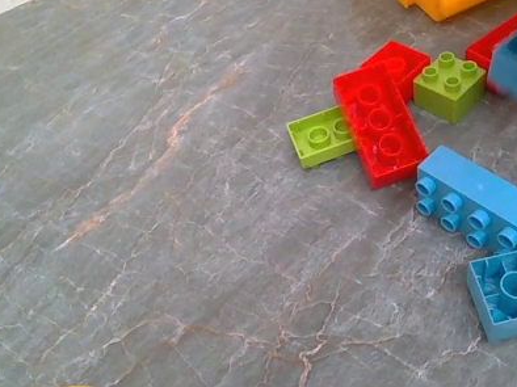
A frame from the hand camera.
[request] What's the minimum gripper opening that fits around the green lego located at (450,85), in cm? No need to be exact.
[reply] 4 cm.
